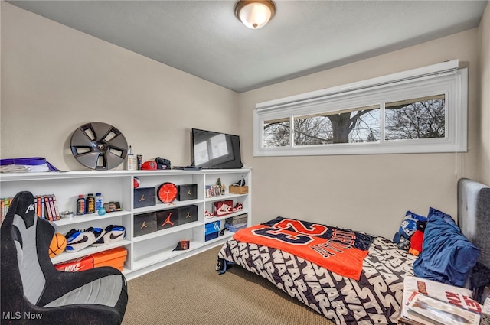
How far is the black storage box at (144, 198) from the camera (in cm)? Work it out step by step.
Edge pixels: (133, 197), (156, 197)
True size ≈ 27.4 cm
Size in the image = 156 − 133 = 23 px
Focal length ≈ 220 px
Distance = focal length × true size / size in the image = 220 × 27.4 / 23 = 262.1 cm
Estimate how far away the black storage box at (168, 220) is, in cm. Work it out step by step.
Edge pixels: (156, 219), (178, 219)
True size ≈ 27.9 cm
Size in the image = 178 − 156 = 22 px
Distance = focal length × true size / size in the image = 220 × 27.9 / 22 = 279.0 cm
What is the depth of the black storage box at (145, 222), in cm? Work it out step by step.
Edge pixels: (144, 213), (144, 234)
True size ≈ 25.7 cm
Size in the image = 234 − 213 = 21 px
Distance = focal length × true size / size in the image = 220 × 25.7 / 21 = 269.2 cm
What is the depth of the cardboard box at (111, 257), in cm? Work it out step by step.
Edge pixels: (91, 255), (127, 255)
True size ≈ 38.3 cm
Size in the image = 127 − 91 = 36 px
Distance = focal length × true size / size in the image = 220 × 38.3 / 36 = 234.1 cm
